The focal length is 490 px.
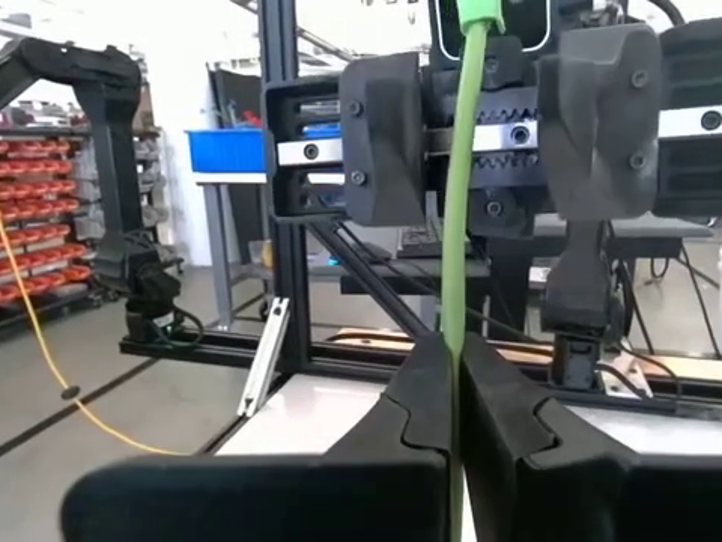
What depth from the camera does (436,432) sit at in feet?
0.207

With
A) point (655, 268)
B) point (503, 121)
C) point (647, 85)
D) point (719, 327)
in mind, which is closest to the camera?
point (647, 85)

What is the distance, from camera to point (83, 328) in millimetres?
3345

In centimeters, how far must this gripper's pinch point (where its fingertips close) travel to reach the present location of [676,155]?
11.8

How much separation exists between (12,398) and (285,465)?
9.718 feet

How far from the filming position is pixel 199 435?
207.4 cm

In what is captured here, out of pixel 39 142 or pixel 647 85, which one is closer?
pixel 647 85

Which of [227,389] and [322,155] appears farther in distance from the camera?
[227,389]

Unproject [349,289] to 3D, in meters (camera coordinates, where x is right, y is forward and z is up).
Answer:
(-0.020, 1.034, -0.040)

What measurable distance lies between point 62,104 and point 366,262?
4.037 meters

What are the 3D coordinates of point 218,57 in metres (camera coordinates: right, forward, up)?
(-1.074, 3.833, 1.628)

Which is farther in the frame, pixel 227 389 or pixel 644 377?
pixel 227 389

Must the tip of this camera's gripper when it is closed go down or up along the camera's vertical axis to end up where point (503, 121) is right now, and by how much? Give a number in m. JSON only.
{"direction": "up", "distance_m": 0.073}

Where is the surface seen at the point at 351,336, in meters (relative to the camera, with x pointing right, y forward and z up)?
(-0.013, 0.780, -0.104)

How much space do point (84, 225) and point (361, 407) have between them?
3.914 metres

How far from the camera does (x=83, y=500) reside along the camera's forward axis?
37mm

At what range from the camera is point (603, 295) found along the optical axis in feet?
1.665

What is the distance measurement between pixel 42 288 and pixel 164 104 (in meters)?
1.587

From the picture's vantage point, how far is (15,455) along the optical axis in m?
1.989

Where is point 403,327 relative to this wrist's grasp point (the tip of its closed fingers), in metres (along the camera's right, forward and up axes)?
(0.035, 0.511, -0.053)

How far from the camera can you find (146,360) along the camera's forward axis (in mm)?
2820

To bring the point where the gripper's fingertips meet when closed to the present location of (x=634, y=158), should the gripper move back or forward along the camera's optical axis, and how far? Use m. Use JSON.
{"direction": "forward", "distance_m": 0.033}

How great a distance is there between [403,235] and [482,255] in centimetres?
22.5

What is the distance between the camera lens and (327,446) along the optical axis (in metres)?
0.514

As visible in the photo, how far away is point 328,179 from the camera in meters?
0.205

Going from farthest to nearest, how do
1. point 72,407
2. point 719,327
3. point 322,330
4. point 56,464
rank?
1. point 719,327
2. point 72,407
3. point 56,464
4. point 322,330

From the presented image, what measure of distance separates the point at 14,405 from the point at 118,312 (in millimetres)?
1362
